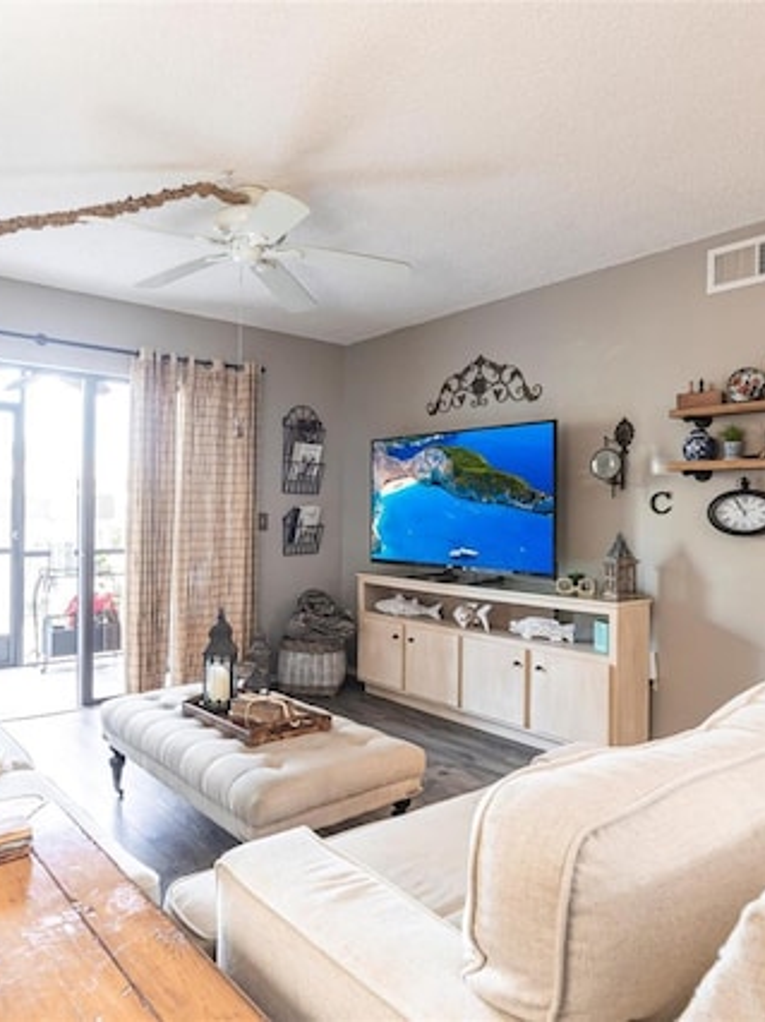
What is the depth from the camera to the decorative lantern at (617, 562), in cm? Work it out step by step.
Opposite edges: (618, 532), (618, 600)
Physical span across the line of sight ≈ 34.6 cm
Apparent span = 600 − 532 = 68 px
Focal length ≈ 680 px
Depth = focal length × physical span ÷ apparent span = 680 × 34.6 ÷ 68 = 346.0 cm
